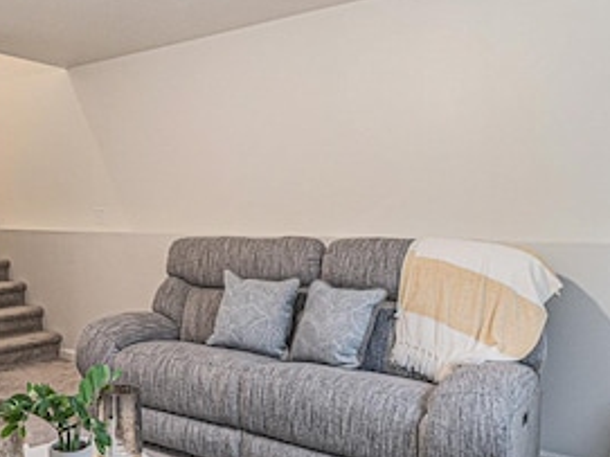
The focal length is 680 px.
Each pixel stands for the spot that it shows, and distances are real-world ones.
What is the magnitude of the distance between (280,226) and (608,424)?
1.94m

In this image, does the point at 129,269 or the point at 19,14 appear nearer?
the point at 19,14

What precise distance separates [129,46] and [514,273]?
2.96m

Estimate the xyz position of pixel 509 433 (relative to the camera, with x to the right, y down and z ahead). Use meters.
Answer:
(0.63, 0.67, 2.38)

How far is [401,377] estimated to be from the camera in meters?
3.04

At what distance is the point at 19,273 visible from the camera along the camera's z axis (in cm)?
530

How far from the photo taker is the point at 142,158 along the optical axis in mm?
4775

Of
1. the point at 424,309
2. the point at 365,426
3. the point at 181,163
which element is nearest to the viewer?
the point at 365,426

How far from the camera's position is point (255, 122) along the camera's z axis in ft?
14.1

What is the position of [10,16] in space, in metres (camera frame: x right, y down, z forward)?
(-1.74, -1.26, 3.79)

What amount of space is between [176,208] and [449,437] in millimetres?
2762

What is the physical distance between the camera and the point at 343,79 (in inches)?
157

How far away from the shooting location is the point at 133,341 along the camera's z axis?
11.2 feet

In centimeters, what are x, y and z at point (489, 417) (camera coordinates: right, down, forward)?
(58, 62, 239)

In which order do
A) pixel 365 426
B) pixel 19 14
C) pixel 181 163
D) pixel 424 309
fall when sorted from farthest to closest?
pixel 181 163
pixel 19 14
pixel 424 309
pixel 365 426

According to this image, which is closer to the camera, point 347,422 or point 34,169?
point 347,422

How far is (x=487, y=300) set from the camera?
9.82ft

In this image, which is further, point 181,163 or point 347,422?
point 181,163

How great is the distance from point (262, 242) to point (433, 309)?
1.04 metres

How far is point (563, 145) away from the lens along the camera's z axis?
11.3 ft

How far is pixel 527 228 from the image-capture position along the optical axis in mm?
3524

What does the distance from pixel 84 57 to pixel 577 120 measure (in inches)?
127

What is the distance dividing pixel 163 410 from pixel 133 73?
266 centimetres
